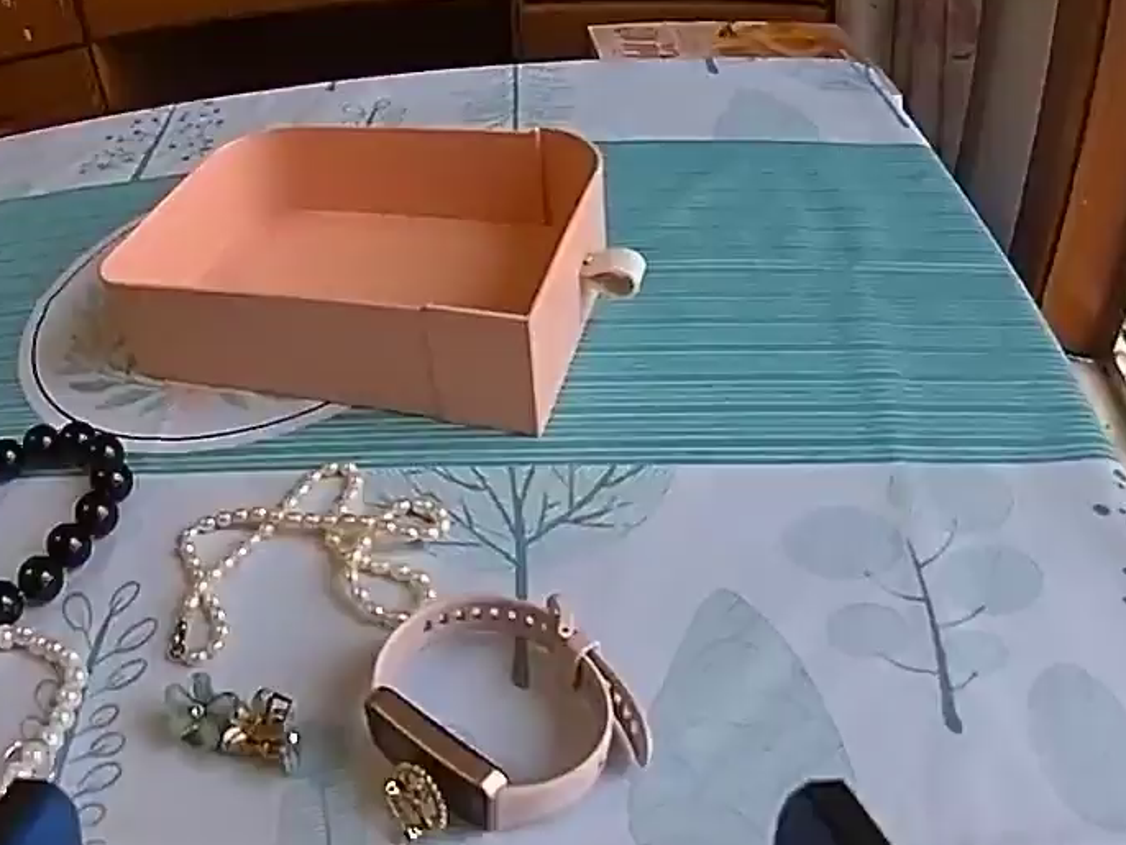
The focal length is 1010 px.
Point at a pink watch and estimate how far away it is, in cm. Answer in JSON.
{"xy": [445, 781], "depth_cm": 23.8}
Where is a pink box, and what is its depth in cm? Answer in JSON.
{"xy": [419, 271], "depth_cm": 41.1}
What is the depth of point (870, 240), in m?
0.392
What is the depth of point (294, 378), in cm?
35.7
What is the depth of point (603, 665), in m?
0.252
